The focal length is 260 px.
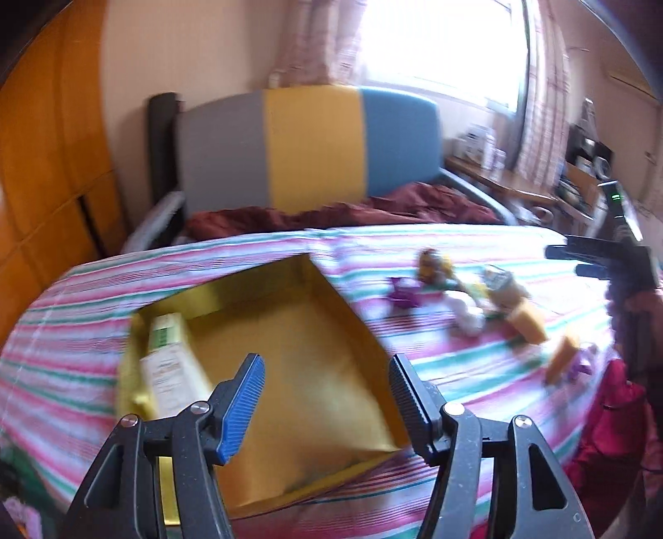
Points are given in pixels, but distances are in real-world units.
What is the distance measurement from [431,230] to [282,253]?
1.087ft

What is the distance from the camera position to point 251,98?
2.485 feet

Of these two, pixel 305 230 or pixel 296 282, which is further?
pixel 305 230

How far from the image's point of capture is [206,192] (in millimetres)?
890

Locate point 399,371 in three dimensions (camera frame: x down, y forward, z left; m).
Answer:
(0.034, 0.098, -0.030)

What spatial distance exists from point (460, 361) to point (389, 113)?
99.5 centimetres

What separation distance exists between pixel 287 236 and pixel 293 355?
27.7cm

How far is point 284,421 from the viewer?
23.0 centimetres

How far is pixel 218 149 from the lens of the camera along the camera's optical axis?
817mm

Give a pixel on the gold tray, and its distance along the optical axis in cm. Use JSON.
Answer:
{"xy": [344, 315], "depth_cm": 29.8}

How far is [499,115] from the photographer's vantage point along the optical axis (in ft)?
3.568

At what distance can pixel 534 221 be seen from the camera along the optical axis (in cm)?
94.7

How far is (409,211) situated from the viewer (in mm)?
646

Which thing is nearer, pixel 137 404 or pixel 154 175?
pixel 137 404

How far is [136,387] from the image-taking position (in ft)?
0.725

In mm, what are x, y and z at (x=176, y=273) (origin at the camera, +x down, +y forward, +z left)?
(-29, 418, 279)

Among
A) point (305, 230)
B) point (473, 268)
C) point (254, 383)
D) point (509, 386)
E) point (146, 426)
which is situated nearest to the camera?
point (146, 426)

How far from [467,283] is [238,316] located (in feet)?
1.141
